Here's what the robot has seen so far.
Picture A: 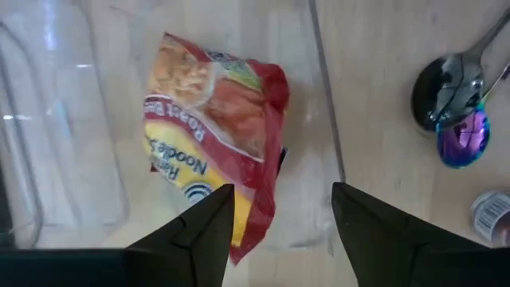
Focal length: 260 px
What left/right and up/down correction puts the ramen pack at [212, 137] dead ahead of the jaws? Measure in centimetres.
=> 3.4 centimeters to the left, then 1.4 centimeters up
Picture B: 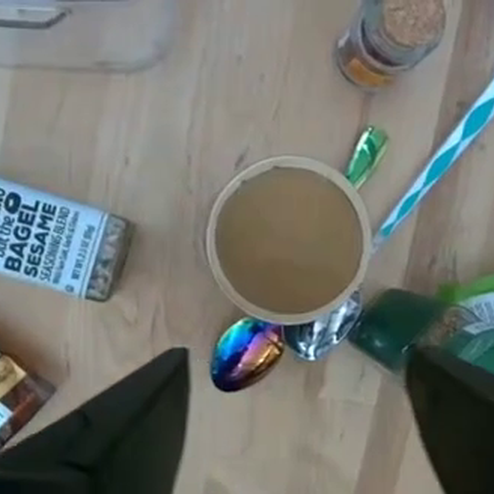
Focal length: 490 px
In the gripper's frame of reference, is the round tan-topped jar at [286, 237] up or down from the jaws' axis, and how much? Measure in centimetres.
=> 1.2 centimeters up
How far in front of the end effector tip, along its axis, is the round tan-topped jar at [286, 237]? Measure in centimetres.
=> 5.9 centimeters
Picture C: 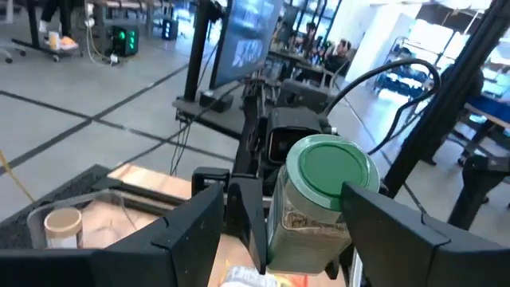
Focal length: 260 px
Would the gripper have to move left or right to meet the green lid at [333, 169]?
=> Right
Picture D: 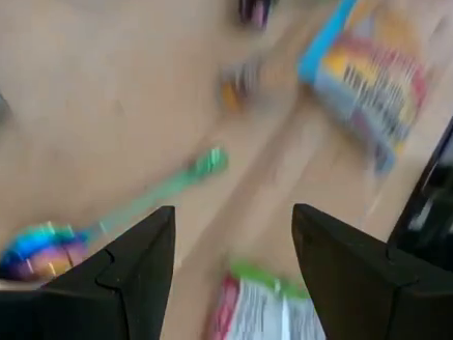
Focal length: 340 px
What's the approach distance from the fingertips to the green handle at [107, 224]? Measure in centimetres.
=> 10.4 centimeters
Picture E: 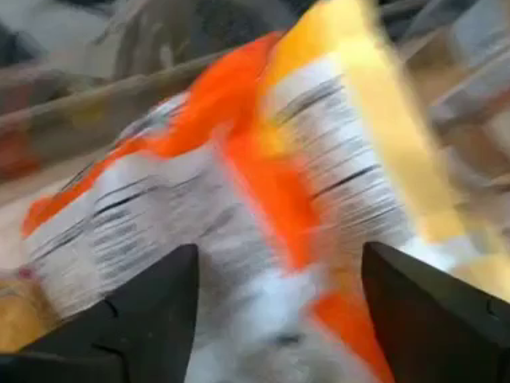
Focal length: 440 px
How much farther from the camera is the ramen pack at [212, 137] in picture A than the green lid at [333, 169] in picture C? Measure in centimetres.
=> 2.0 centimeters
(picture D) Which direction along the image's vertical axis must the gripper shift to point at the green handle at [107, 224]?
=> Down
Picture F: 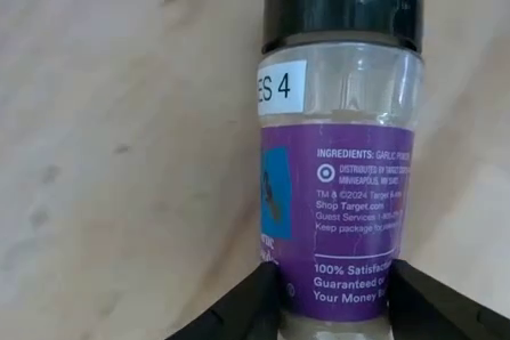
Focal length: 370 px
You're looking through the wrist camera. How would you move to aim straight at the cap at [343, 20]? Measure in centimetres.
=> 0.1 centimeters to the right, then 6.7 centimeters up
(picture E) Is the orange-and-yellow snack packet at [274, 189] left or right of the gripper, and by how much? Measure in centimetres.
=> 0.1 centimeters to the left
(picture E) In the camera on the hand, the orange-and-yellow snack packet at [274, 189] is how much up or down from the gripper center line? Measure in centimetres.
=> 1.7 centimeters up
